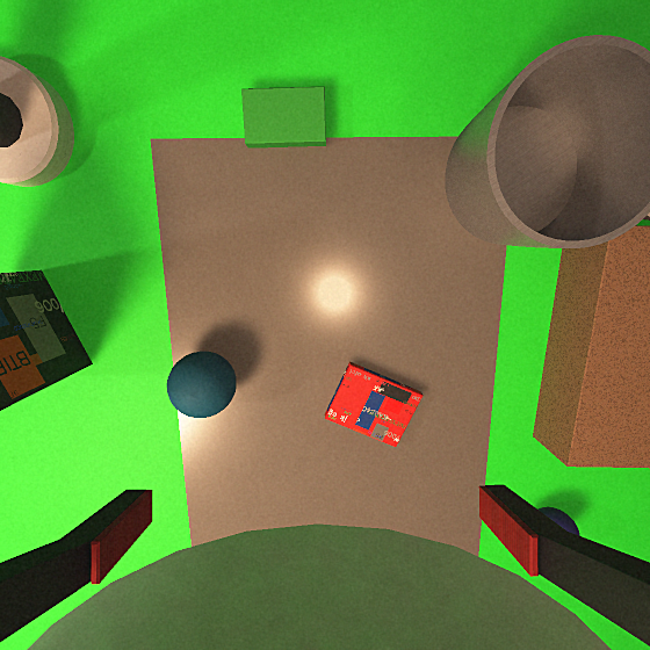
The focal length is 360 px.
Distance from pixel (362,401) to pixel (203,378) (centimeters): 14.2
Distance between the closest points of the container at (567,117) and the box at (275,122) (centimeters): 10.1
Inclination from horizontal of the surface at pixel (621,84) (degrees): 88
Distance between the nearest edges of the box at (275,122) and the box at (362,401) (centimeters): 18.7
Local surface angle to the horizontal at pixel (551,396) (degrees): 90
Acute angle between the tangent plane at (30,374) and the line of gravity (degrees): 0
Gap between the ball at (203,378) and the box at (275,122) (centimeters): 17.2
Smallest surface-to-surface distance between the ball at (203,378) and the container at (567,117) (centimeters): 22.9
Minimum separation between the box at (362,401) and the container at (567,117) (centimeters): 14.6
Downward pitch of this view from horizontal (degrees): 78
